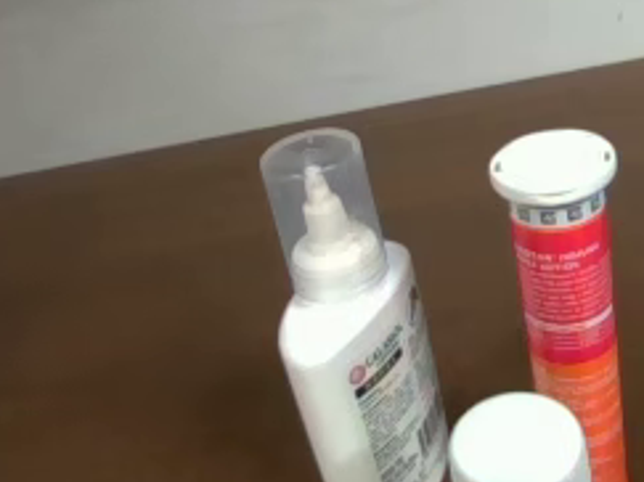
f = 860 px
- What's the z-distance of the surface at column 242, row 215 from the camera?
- 533 mm.
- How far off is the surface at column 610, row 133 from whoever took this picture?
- 511 mm.
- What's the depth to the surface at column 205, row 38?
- 611 mm.
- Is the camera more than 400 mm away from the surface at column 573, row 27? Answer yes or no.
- Yes.
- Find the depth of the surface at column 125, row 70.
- 627 mm.
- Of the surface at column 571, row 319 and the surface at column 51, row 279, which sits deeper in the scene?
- The surface at column 51, row 279.
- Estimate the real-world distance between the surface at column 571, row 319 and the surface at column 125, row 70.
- 464 mm.
